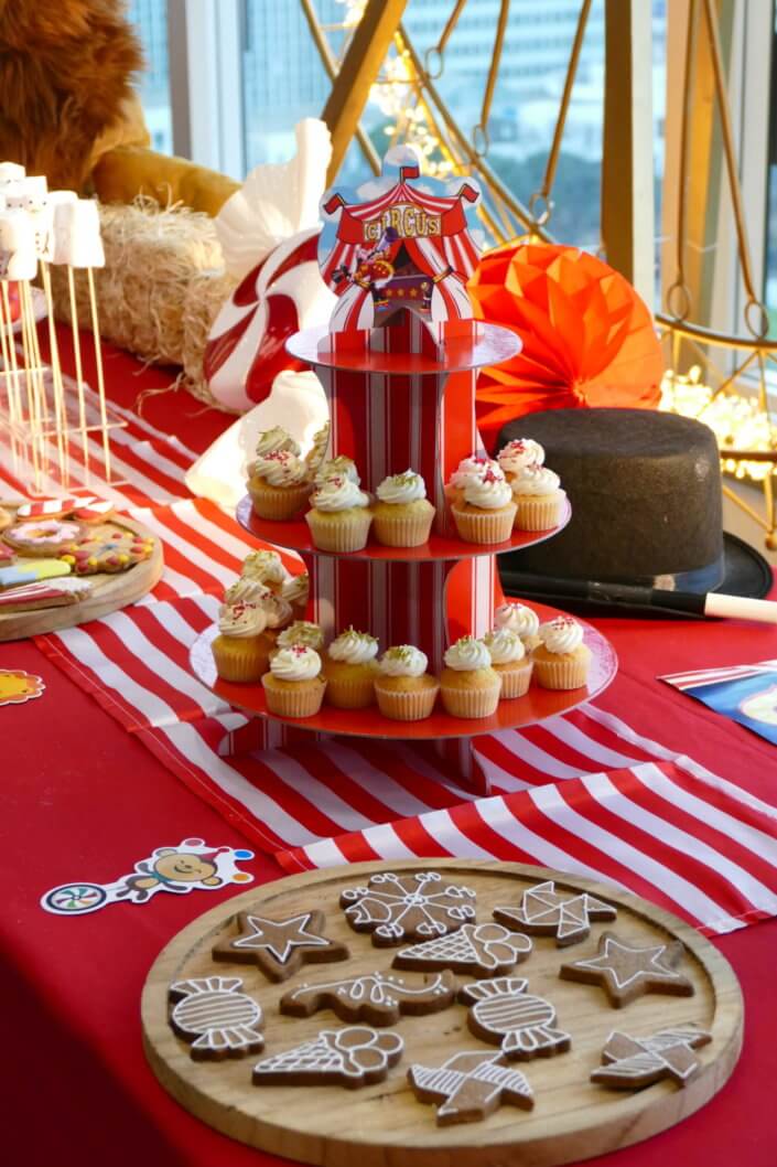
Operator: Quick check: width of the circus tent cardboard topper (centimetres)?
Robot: 12 cm.
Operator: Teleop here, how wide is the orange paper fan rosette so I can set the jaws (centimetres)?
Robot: 20 cm.
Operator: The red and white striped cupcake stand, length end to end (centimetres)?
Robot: 39 cm.
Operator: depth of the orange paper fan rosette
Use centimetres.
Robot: 203 cm.
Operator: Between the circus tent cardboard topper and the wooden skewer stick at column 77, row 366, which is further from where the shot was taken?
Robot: The wooden skewer stick.
